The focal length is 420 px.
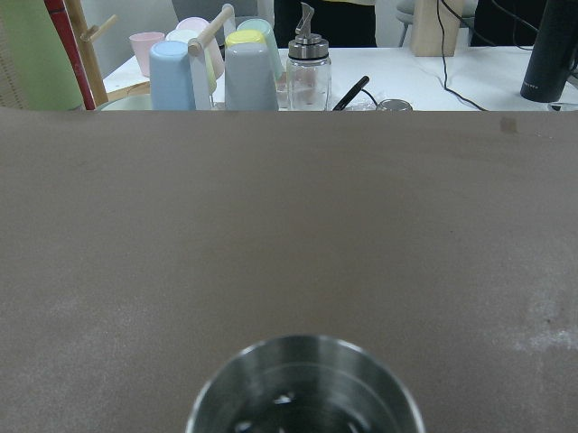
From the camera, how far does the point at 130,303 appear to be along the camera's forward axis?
0.876ft

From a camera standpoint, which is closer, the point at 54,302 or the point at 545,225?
the point at 54,302

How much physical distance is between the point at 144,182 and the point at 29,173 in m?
0.119

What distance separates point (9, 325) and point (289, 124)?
33.0 centimetres

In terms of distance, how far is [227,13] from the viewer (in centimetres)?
65.6

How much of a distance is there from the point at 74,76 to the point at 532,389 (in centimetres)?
62.9

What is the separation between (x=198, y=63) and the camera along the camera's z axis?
51.4 cm

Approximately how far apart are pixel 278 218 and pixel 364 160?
0.404 ft

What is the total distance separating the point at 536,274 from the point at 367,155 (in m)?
0.192

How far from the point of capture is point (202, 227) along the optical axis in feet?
1.078

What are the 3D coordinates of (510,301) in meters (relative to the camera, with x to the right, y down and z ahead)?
(0.137, 0.051, 0.259)

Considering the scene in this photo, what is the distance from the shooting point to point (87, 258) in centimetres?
30.2

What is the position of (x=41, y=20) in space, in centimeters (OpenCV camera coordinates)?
(-31.1, -24.9, 52.2)

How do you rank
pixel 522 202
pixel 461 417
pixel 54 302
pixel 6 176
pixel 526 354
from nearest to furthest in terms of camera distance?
1. pixel 461 417
2. pixel 526 354
3. pixel 54 302
4. pixel 522 202
5. pixel 6 176

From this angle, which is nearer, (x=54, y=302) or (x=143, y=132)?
(x=54, y=302)

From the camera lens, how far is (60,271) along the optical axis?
292 mm

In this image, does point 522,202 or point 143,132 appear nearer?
point 522,202

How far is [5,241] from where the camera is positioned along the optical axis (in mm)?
321

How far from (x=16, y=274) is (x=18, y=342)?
65 mm

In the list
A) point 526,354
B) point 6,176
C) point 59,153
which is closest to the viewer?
point 526,354

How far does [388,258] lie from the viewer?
294mm

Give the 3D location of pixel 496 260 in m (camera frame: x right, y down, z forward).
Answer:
(0.143, 0.029, 0.290)

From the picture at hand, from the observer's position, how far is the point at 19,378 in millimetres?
225
